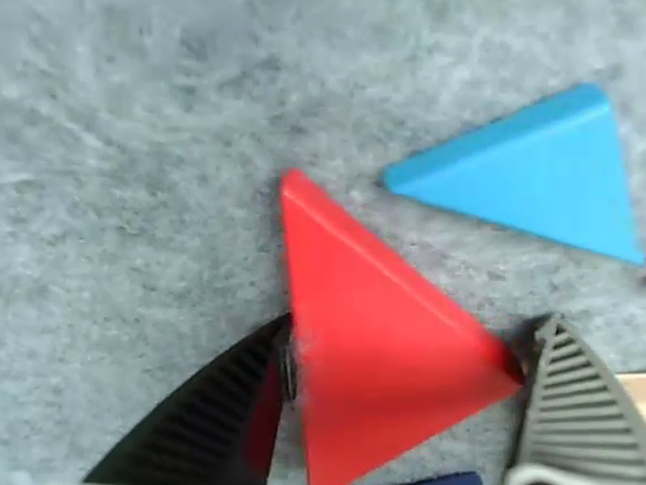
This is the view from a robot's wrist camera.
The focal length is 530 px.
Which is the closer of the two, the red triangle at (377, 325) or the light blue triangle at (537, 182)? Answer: light blue triangle
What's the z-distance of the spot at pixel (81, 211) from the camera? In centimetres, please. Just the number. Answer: 10.3
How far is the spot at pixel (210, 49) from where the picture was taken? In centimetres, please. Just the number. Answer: 8.3
